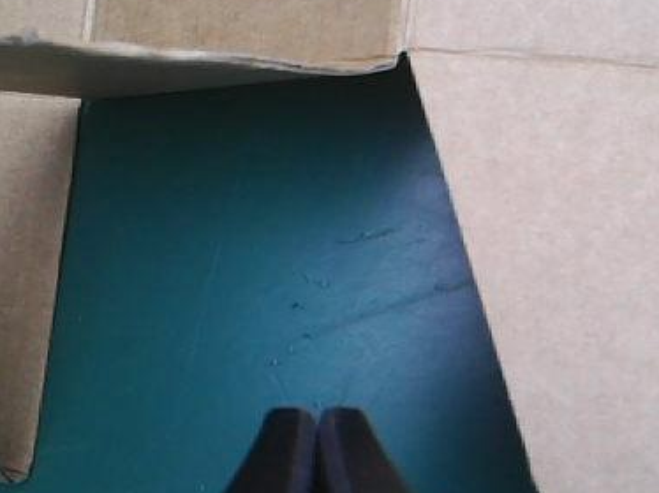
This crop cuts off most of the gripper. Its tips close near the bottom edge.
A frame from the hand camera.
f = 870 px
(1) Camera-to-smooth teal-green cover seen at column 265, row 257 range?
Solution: Its depth is about 237 millimeters.
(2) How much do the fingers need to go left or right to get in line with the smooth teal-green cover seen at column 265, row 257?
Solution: Looks like 13 millimeters left.
